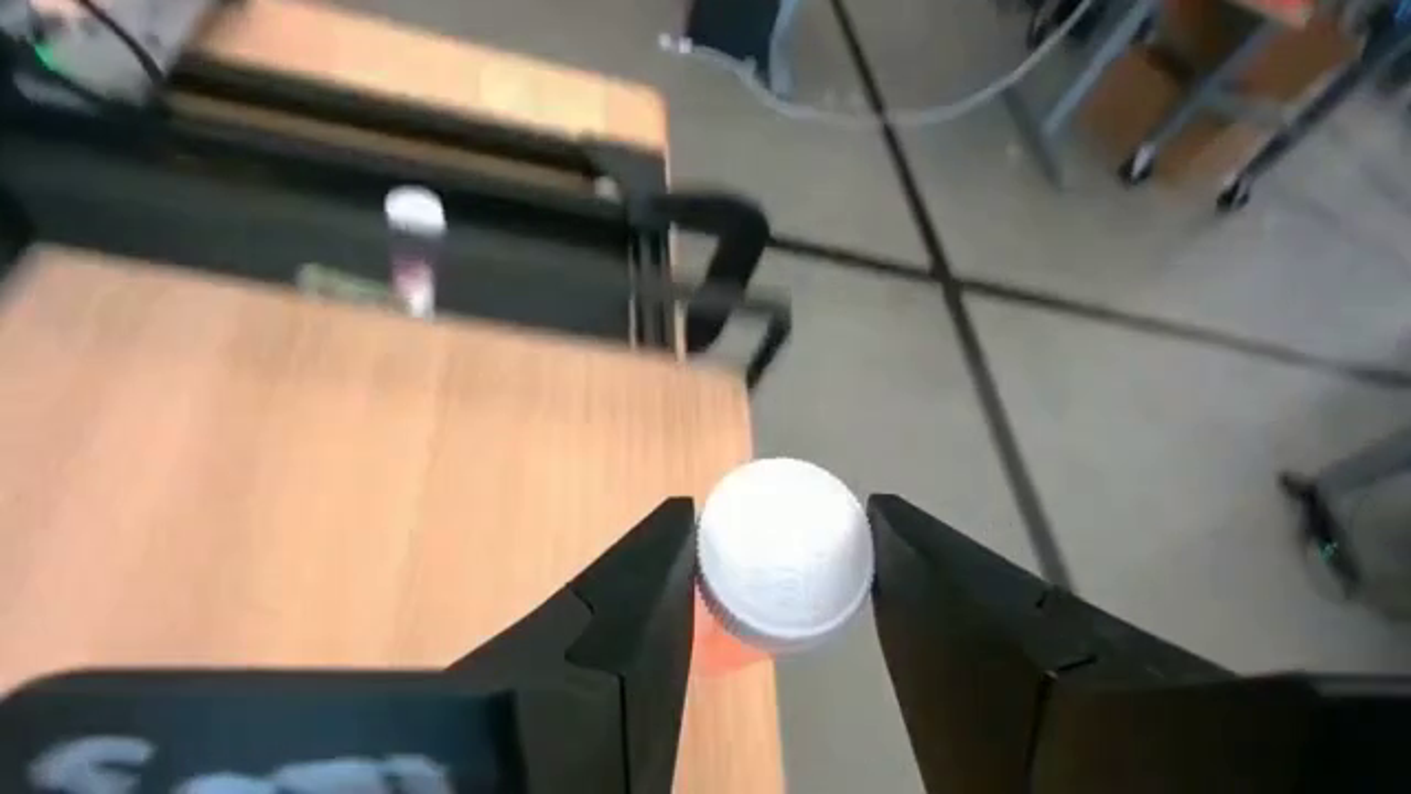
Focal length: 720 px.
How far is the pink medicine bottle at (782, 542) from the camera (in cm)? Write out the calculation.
Real span ≈ 2.7 cm
Edge pixels: (779, 457), (787, 653)
Span in the image = √((787 - 779)² + (653 - 457)²) = 196 px
Depth = focal length · real span / span in the image = 720 · 2.7 / 196 = 9.9 cm
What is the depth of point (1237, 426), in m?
2.152
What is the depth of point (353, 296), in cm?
36.7
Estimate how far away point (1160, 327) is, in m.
2.349
